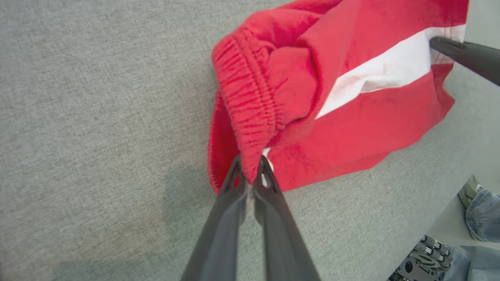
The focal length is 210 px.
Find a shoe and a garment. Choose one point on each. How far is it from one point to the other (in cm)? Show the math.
Shoe: at (472, 187), depth: about 78.9 cm
Garment: at (368, 77), depth: about 16.6 cm
Offset in the image plane: about 81.9 cm
Depth offset = 78.9 - 16.6 = 62.3 cm
Distance = sqrt(offset in the image plane^2 + depth offset^2) = sqrt(81.9^2 + 62.3^2) = 102.9 cm
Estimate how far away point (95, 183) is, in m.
0.12
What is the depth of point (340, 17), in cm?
12.5
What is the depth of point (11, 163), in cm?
11.3
